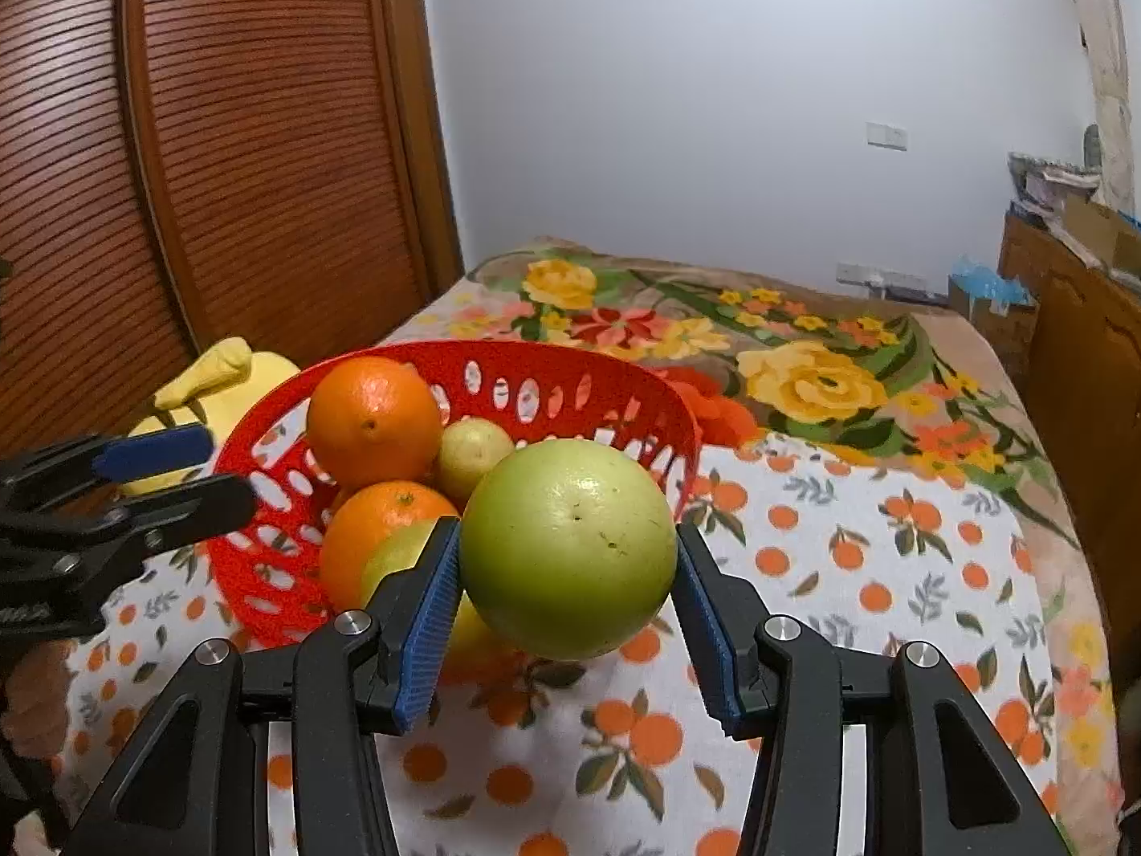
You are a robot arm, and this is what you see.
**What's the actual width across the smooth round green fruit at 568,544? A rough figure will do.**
5cm

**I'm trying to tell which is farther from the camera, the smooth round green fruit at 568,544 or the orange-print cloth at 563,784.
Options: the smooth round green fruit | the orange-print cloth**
the orange-print cloth

